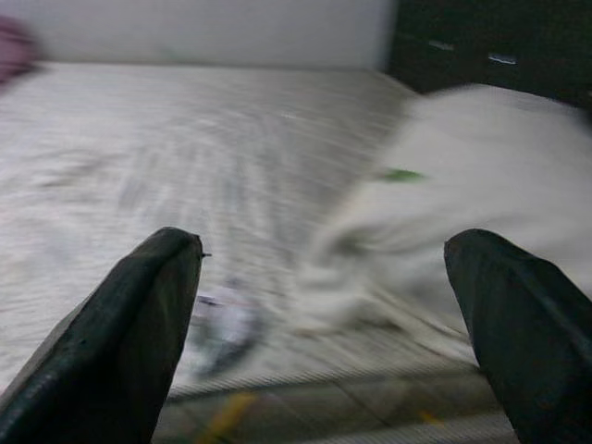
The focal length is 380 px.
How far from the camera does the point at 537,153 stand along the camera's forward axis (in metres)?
0.41

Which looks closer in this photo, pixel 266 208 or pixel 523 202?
pixel 523 202

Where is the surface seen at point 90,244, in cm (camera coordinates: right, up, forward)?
(-26.4, -3.2, 48.7)

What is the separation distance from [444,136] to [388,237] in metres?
0.18

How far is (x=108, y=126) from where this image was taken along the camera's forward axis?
834mm

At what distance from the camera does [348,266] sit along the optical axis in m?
0.41

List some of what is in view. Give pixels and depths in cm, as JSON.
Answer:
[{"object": "pillow", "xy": [481, 185], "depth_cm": 38.1}, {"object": "wrapper", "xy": [222, 328], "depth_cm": 38.4}]

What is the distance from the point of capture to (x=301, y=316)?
0.39m

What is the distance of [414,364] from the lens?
1.201ft

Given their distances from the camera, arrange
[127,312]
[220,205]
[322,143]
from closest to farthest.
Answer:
[127,312] < [220,205] < [322,143]

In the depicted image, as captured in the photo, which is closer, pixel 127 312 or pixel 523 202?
pixel 127 312

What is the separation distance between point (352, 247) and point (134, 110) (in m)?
0.75

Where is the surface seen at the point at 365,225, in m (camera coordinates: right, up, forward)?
(0.074, -0.006, 0.392)

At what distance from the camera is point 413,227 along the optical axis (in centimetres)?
37.3

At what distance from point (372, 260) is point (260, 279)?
0.450ft

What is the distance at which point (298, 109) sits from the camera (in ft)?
3.30

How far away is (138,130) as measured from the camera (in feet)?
2.70

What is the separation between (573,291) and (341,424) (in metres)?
0.34
